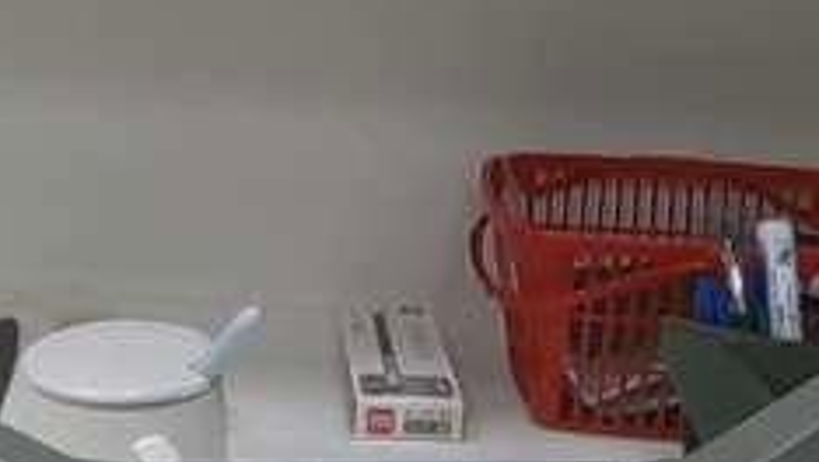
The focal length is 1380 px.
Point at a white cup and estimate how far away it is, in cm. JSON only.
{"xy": [120, 386], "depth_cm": 54.4}
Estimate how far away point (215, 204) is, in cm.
89.3
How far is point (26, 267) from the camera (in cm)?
90.7
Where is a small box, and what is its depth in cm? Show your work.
Position in the image: (397, 372)
Opposite edges: (347, 380), (451, 370)
Size in pixels = √((451 − 347)² + (380 − 370)²) = 104 px
Actual size ≈ 6.0 cm
Depth = focal length × actual size ÷ size in pixels = 1380 × 6.0 ÷ 104 = 79.6 cm
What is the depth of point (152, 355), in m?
0.574
